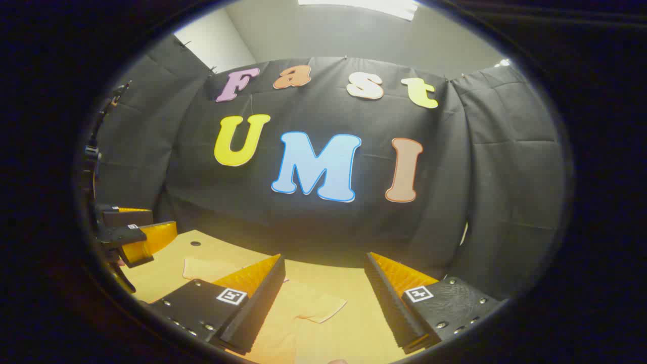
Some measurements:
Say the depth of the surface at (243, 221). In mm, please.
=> 662
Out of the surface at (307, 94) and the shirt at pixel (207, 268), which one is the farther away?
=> surface at (307, 94)
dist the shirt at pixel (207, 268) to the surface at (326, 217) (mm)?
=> 530
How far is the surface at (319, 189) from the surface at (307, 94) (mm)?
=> 532
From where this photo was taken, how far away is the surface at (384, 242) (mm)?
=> 648
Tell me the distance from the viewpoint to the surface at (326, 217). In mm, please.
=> 651
